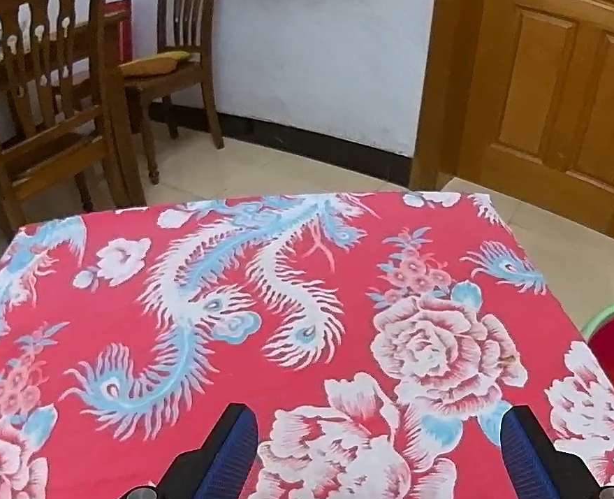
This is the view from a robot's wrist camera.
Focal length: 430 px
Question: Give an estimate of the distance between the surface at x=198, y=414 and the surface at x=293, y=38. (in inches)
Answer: Straight line: 65 in.

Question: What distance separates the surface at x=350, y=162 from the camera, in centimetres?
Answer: Somewhere near 175 cm.

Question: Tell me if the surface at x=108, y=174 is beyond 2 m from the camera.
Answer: no

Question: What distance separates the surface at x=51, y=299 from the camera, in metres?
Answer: 0.36 m, roughly.

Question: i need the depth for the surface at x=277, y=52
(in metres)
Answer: It's about 1.68 m away.

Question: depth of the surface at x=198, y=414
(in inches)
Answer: Approximately 10 in.

